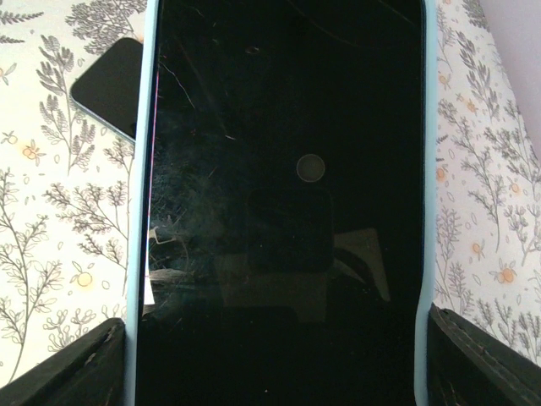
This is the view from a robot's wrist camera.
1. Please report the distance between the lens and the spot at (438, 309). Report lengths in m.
Approximately 0.090m.
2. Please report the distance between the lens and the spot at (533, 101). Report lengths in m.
Approximately 0.397m.
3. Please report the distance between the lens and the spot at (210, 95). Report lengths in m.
Approximately 0.090m.
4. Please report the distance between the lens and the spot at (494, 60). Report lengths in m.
Approximately 0.409m.
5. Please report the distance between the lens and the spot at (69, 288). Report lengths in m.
Approximately 0.235m.
